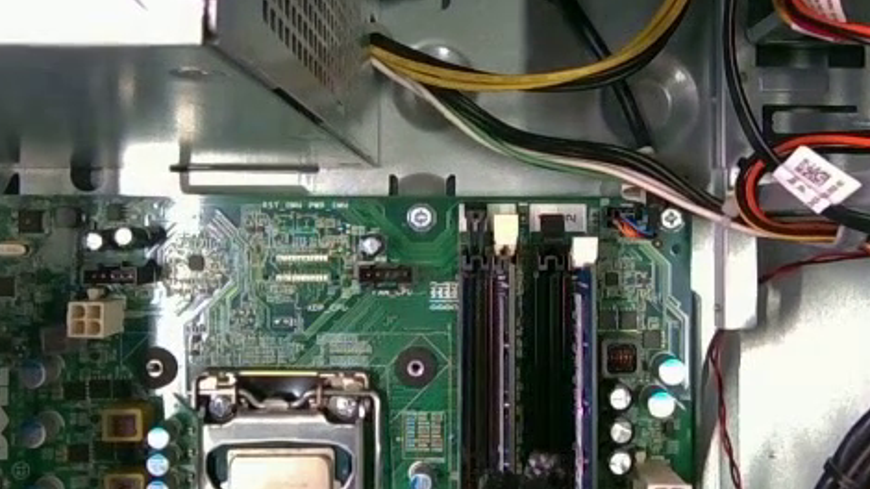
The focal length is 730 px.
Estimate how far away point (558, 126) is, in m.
0.224
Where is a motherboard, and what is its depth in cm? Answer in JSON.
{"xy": [160, 406], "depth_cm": 21.1}
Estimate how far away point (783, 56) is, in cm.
22.2
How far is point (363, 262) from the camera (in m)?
0.212
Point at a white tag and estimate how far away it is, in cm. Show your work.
Location: (804, 175)
Edge pixels: (787, 157), (842, 201)
Span in the image = sqrt((842 - 787)^2 + (201 - 157)^2) = 70 px
Real span ≈ 1.4 cm
Distance = focal length * real span / span in the image = 730 * 1.4 / 70 = 14.6 cm
